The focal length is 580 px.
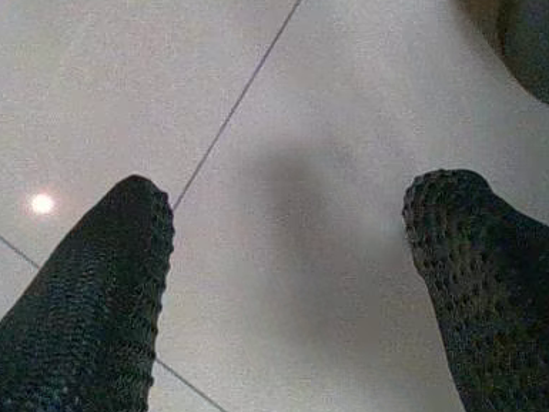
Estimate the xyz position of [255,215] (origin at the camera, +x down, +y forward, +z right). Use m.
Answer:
(0.011, 0.673, -0.022)

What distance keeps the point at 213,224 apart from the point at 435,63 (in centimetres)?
31.0

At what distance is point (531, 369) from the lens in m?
0.07

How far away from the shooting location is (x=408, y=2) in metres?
0.64

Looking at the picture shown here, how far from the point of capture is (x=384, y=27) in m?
0.65

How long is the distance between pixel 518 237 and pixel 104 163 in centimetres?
67.8

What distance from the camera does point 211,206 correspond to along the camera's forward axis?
27.00 inches

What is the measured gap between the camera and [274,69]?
2.202 feet

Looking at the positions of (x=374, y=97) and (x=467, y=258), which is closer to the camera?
(x=467, y=258)

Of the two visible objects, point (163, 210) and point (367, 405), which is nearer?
point (163, 210)

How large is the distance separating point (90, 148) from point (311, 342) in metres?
0.36

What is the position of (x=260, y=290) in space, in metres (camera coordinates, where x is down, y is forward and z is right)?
(0.094, 0.668, -0.017)

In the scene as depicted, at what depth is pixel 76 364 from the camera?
6.1cm

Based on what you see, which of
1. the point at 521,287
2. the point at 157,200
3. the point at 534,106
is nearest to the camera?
the point at 521,287

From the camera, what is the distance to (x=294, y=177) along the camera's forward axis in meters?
0.66

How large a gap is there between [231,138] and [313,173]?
0.10 metres

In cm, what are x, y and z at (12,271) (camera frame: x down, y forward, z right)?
(8.3, 72.9, -33.4)

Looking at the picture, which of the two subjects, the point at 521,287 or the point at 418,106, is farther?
the point at 418,106

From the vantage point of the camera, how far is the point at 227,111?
682 millimetres

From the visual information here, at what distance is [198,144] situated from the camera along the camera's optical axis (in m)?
0.69

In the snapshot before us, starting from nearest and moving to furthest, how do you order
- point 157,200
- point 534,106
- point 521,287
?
point 521,287 → point 157,200 → point 534,106

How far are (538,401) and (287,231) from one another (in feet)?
1.96

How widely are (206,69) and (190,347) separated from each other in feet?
1.07
